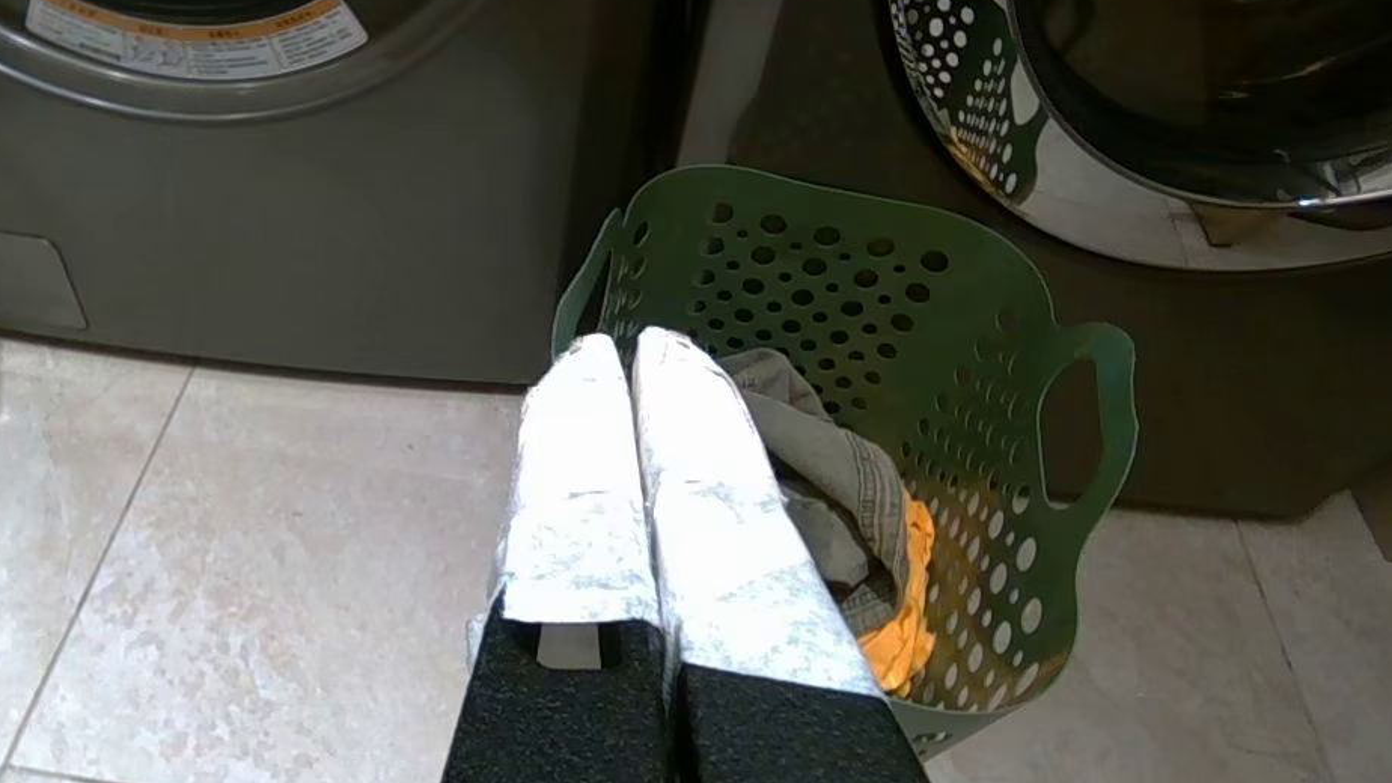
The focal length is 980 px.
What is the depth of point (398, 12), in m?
0.63
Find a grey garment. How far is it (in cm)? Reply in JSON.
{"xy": [841, 484], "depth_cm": 64.9}
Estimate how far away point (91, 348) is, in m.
0.94
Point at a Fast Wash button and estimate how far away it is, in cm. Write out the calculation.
Position in the image: (299, 39)
Edge pixels: (29, 30), (366, 39)
Apparent size = √((366 − 29)² + (39 − 30)²) = 337 px
Actual size ≈ 23.8 cm
Depth = focal length × actual size ÷ apparent size = 980 × 23.8 ÷ 337 = 69.2 cm
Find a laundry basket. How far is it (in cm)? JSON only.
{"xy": [747, 258], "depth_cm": 73.0}
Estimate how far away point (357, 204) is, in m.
0.77
